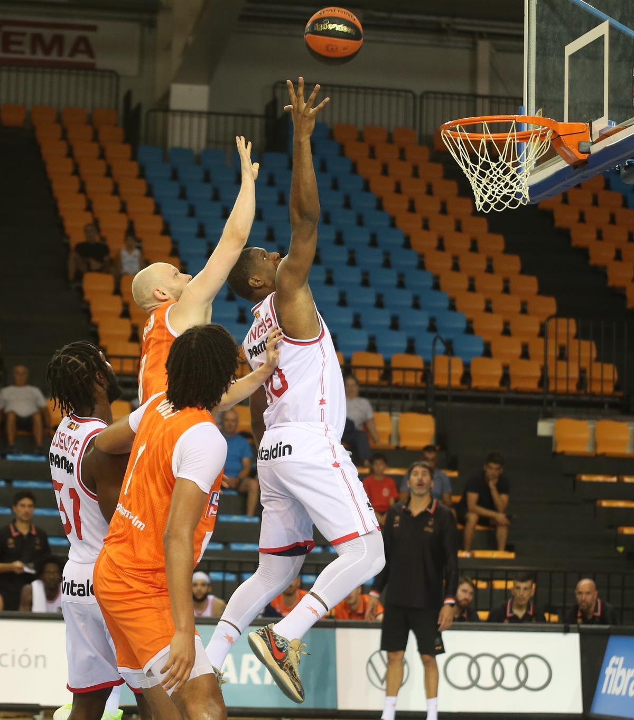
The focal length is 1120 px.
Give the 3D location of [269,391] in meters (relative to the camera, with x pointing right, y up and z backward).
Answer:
(-0.23, -0.16, -5.51)

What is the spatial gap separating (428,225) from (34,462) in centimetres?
972

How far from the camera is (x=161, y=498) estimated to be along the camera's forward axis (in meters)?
4.12

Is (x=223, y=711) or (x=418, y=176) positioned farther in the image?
(x=418, y=176)

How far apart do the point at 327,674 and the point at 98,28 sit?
17.3 metres

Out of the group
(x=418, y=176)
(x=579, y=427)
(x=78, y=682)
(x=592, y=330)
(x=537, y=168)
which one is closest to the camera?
(x=78, y=682)

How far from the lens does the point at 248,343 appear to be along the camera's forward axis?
5730 mm

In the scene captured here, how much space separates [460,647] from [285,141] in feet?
46.2

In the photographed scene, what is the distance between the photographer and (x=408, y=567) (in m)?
9.23

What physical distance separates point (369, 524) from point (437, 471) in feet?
27.0

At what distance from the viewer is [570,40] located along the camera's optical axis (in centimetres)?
768

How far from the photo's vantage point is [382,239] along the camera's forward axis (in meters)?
19.4

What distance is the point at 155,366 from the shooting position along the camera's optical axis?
5.21m

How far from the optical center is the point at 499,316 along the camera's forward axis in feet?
57.3

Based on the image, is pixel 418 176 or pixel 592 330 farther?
pixel 418 176

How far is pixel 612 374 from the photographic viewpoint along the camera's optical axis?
54.8 ft

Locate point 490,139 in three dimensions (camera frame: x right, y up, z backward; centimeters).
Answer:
(110, 140, -705)

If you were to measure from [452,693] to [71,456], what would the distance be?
18.9 feet

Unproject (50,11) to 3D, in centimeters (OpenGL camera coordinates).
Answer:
(-553, 723, -2316)

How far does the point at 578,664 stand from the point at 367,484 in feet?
11.8

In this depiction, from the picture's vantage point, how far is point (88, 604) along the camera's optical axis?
16.3 ft

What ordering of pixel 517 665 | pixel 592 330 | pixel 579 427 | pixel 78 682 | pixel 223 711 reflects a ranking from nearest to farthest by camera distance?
pixel 223 711 → pixel 78 682 → pixel 517 665 → pixel 579 427 → pixel 592 330

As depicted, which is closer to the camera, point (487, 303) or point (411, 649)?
point (411, 649)
